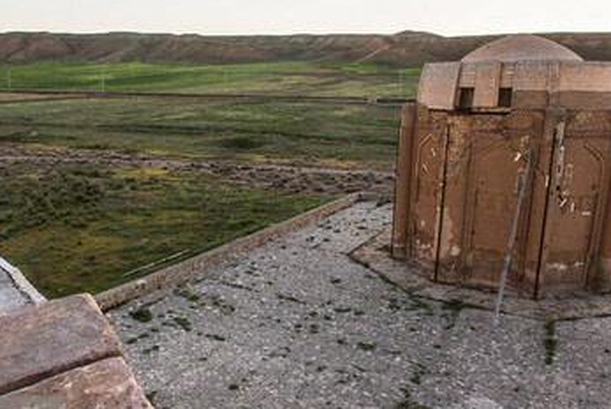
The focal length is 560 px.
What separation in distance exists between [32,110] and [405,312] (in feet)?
190

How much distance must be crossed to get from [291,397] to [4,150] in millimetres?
31924

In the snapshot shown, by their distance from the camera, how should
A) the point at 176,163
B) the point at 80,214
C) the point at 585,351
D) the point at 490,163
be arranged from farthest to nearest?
the point at 176,163, the point at 80,214, the point at 490,163, the point at 585,351

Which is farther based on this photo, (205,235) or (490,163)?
(205,235)

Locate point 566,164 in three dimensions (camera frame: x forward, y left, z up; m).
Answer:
(10.49, -4.52, 0.67)

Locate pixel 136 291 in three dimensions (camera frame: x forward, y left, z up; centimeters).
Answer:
(1003, 317, -163)

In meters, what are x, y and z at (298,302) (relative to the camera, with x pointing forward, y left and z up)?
(10.17, 0.16, -1.80)

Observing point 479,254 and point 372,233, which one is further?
point 372,233

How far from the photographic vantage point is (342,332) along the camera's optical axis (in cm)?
914

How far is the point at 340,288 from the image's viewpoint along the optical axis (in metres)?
10.9

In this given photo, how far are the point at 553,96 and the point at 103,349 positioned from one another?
9.43 metres

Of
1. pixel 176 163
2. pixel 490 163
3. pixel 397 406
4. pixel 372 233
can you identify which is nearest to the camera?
pixel 397 406

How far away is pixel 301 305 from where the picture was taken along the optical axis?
10.0 metres

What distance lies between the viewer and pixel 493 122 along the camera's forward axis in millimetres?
10617

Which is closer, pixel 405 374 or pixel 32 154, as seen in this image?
pixel 405 374

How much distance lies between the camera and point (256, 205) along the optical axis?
19339 mm

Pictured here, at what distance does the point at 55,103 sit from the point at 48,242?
191ft

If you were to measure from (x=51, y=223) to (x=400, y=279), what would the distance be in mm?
10909

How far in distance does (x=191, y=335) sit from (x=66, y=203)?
12.2m

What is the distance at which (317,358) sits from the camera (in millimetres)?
8215

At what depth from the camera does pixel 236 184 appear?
77.3 feet

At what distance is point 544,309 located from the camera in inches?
407

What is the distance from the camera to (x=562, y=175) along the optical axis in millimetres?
10499
